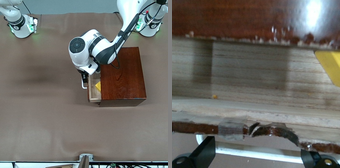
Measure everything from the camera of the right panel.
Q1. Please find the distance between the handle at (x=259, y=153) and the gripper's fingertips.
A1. 10 mm

